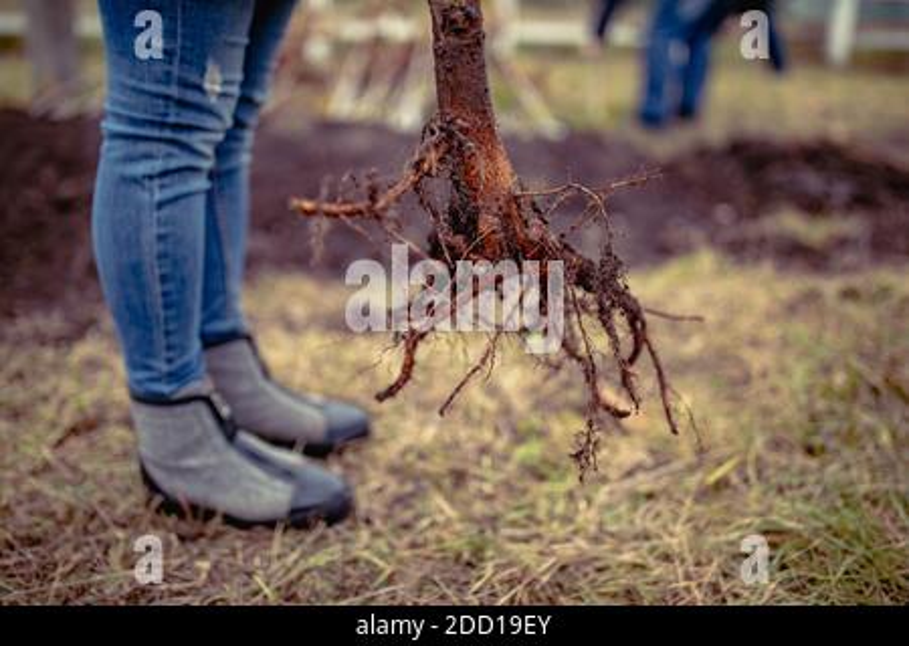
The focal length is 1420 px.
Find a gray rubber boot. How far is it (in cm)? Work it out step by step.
Pixel: (227, 467)
Edge pixels: (136, 426), (342, 517)
Span in pixels = √((342 - 136)² + (517 - 426)²) = 225 px
Physical span ≈ 27.6 cm
Distance = focal length · physical span / span in pixels = 1420 · 27.6 / 225 = 174.2 cm
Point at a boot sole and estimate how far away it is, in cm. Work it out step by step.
Pixel: (205, 513)
Edge pixels: (150, 501), (346, 517)
Span in pixels = √((346 - 150)² + (517 - 501)²) = 197 px
Physical span ≈ 24.4 cm
Distance = focal length · physical span / span in pixels = 1420 · 24.4 / 197 = 175.9 cm
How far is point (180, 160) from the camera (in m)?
1.63
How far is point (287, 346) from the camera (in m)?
2.31
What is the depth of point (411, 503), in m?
1.85
